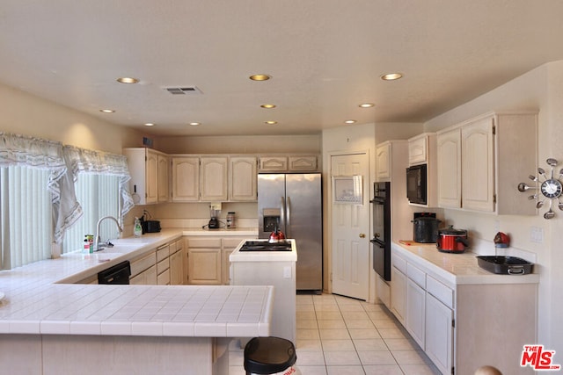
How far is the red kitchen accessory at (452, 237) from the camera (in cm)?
318.6
